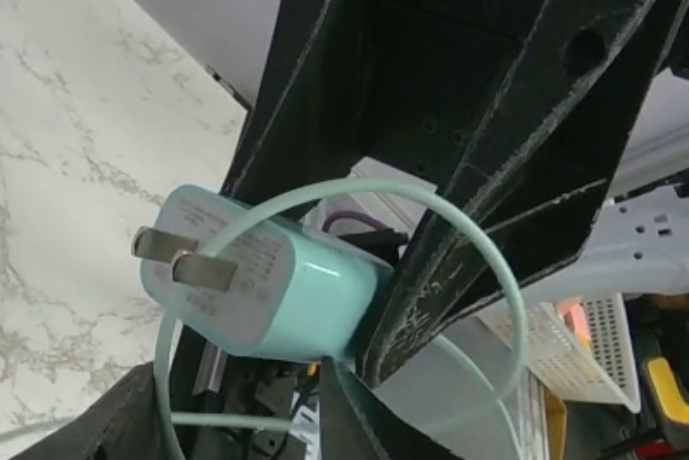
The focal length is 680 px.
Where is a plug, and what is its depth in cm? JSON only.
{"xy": [287, 296], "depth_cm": 12.7}
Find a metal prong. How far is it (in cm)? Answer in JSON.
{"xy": [194, 270], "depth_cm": 12.9}
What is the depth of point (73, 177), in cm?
49.8
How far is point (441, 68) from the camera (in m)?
0.18
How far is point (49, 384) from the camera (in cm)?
42.7
